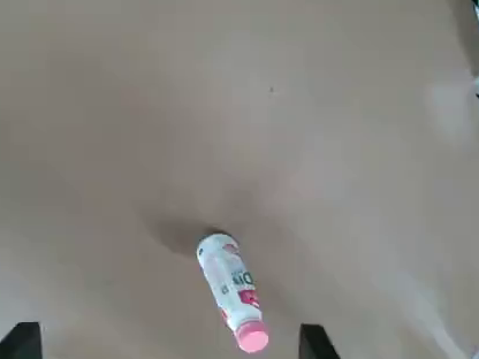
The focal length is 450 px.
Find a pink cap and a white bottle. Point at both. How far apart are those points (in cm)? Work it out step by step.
Pink cap: at (252, 335), depth ≈ 56.9 cm
White bottle: at (229, 277), depth ≈ 63.2 cm
Difference in the image plane ≈ 6.6 cm
Depth difference = 63.2 − 56.9 = 6.3 cm
Total distance = √(difference in the image plane² + depth difference²) = √(6.6² + 6.3²) = 9.1 cm
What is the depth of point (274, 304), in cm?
84.2
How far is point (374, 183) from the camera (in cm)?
74.7
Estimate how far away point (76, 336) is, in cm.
77.3
